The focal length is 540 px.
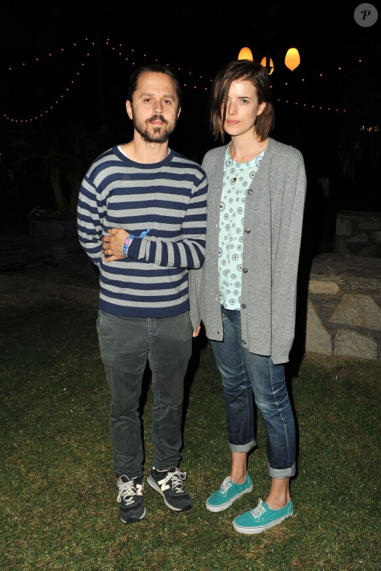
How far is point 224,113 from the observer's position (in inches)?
91.9

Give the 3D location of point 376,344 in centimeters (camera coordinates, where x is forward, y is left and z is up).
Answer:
(448, -153, -48)

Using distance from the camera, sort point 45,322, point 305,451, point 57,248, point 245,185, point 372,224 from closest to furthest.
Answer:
point 245,185
point 305,451
point 45,322
point 372,224
point 57,248

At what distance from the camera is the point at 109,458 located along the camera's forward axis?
3.20 m

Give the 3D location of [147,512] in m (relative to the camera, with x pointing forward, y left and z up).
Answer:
(2.74, 0.22, -1.14)

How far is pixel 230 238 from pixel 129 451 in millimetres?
1179

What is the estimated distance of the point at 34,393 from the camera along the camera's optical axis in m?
4.09

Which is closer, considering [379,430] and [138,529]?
[138,529]

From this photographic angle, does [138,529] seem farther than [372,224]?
No

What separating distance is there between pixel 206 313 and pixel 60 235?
9547 mm

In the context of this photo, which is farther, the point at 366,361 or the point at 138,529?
the point at 366,361

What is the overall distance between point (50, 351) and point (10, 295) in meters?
2.29

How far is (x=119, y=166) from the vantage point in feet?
7.77

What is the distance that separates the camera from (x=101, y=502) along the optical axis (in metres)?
2.80

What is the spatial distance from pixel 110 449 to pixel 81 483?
35 cm

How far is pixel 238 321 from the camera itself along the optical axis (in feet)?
8.04

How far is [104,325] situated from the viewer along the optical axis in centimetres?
254

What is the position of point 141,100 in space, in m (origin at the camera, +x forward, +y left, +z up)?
(2.39, 0.22, 0.81)

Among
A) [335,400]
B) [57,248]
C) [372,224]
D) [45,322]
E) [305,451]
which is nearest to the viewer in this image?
[305,451]

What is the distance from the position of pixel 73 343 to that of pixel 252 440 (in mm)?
2736

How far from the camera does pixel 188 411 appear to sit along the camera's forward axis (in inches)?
150

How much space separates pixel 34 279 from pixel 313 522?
19.7 feet

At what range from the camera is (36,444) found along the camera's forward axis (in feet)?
11.0
